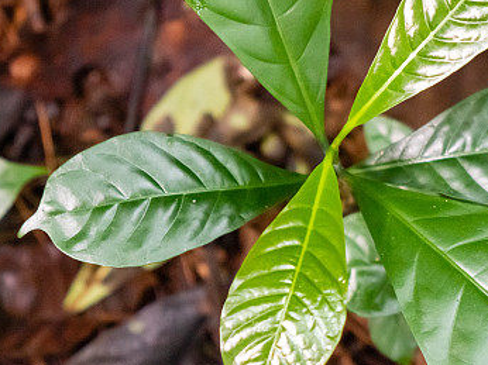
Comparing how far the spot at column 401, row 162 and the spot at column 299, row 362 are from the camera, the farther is the spot at column 401, row 162.
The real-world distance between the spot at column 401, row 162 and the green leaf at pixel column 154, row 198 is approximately 0.082 m.
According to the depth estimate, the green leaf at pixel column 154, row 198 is 0.306 m from the camera.
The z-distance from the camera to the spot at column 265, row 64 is 0.324 m.
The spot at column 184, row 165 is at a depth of 0.312 m.
